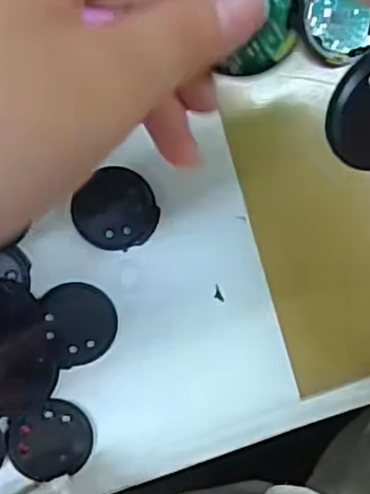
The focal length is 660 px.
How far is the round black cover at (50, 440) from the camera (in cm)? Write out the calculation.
Edge pixels: (5, 439), (95, 439)
Physical span ≈ 3.2 cm
Span in the image = 95 - 5 = 90 px
Distance from the camera = focal length * physical span / span in the image = 660 * 3.2 / 90 = 23.5 cm
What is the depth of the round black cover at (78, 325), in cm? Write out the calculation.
Edge pixels: (71, 282), (92, 362)
Physical span ≈ 3.0 cm
Span in the image = sqrt((92 - 71)^2 + (362 - 282)^2) = 83 px
Distance from the camera = focal length * physical span / span in the image = 660 * 3.0 / 83 = 23.9 cm
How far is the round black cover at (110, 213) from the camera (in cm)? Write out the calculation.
Edge pixels: (70, 209), (160, 210)
Physical span ≈ 3.2 cm
Span in the image = sqrt((160 - 70)^2 + (210 - 209)^2) = 90 px
Distance from the camera = focal length * physical span / span in the image = 660 * 3.2 / 90 = 23.5 cm
